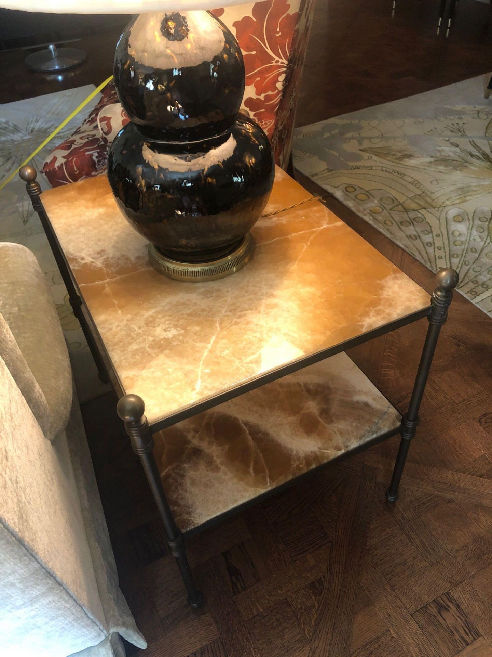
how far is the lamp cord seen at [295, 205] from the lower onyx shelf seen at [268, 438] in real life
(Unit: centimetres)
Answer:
42.6 cm
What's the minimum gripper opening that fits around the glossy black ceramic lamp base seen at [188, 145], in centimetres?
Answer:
22.9 cm
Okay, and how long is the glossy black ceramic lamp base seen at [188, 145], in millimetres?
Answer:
392 mm
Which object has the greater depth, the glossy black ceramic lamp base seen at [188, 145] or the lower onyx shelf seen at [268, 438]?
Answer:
The lower onyx shelf
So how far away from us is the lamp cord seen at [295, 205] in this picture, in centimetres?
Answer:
136.3 cm
